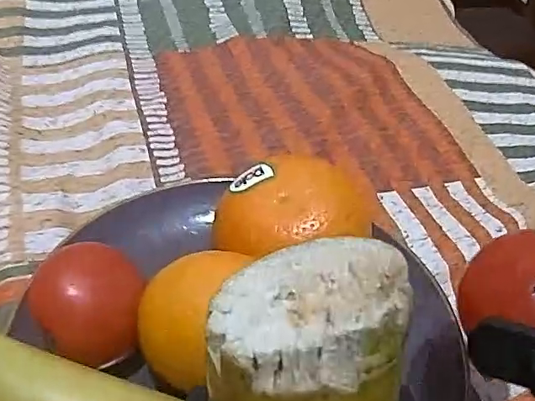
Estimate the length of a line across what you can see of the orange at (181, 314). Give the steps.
Real span: about 4.6 cm
Edges: (158, 377), (206, 251)
Apparent span = sqrt((206 - 158)^2 + (377 - 251)^2) = 135 px
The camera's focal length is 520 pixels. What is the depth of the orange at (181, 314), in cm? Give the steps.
Depth = focal length * real span / apparent span = 520 * 4.6 / 135 = 17.7 cm
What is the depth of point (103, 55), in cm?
32.3
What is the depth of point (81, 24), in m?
0.340
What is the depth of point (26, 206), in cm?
23.4
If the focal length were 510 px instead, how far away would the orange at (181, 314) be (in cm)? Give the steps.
Depth = focal length * real span / apparent span = 510 * 4.6 / 135 = 17.4 cm
